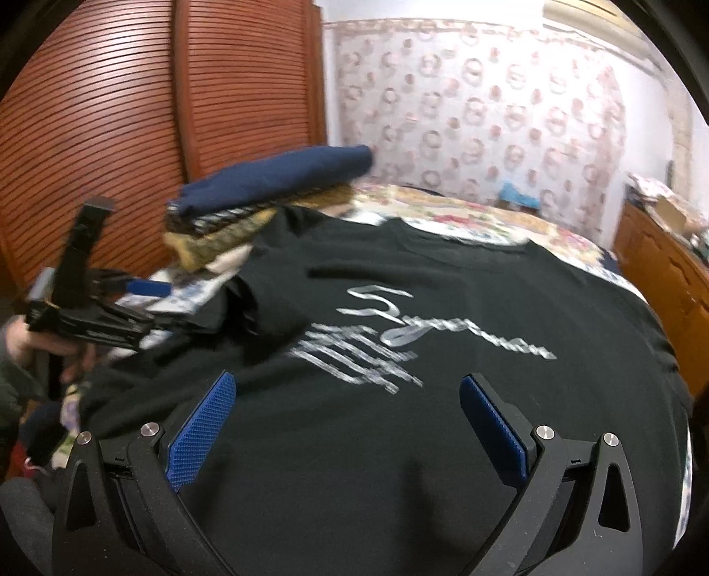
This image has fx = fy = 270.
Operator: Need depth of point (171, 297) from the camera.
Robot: Around 27.1 centimetres
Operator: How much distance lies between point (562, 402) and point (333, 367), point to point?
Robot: Around 17.6 centimetres
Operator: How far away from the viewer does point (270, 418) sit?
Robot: Around 15.6 centimetres
